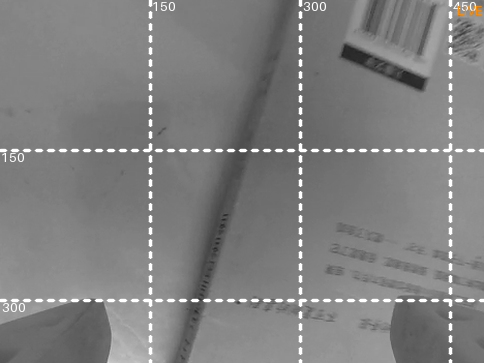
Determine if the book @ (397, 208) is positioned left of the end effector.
nope

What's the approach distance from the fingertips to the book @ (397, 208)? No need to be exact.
about 0.05 meters

